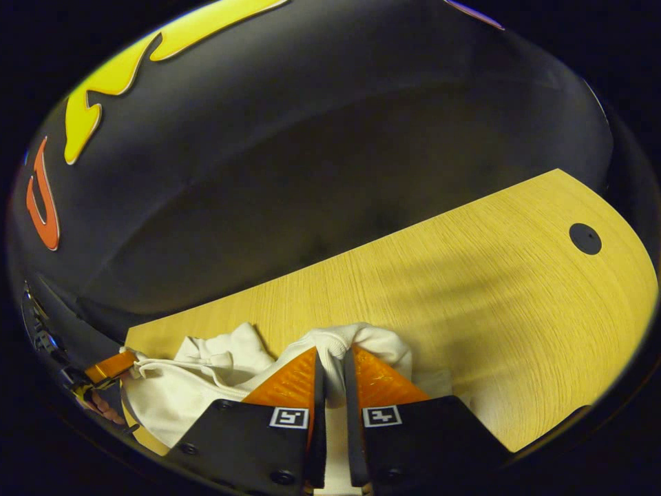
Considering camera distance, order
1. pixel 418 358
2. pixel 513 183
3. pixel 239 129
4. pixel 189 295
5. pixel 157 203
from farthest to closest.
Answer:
pixel 189 295 > pixel 513 183 > pixel 157 203 > pixel 239 129 > pixel 418 358

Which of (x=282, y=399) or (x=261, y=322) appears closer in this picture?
(x=282, y=399)

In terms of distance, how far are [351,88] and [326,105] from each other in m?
0.032

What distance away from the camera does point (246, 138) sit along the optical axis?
0.598 feet

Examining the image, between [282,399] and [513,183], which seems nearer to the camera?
[282,399]

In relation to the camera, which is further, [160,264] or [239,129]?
[160,264]

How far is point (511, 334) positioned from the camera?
12.3cm

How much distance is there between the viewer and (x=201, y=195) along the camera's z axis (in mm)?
218

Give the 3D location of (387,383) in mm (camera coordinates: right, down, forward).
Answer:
(28, 75, 86)

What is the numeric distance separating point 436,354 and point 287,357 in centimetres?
12.0

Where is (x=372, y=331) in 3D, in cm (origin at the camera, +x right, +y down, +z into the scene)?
(2.8, 6.3, 13.6)

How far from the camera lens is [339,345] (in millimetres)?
125

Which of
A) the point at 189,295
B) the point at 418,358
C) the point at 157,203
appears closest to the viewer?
the point at 418,358

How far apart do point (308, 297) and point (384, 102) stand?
25.5cm

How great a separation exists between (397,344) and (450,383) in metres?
0.065

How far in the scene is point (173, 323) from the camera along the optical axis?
32.5 cm

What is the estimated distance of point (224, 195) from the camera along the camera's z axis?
223 millimetres

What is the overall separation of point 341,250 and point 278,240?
0.085 metres

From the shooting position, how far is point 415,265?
0.222 meters

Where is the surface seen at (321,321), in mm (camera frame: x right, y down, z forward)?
(-10, 87, 217)

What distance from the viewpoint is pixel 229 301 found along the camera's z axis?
30.1 centimetres

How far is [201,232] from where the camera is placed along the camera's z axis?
9.94 inches

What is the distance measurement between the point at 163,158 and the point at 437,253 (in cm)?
33.5
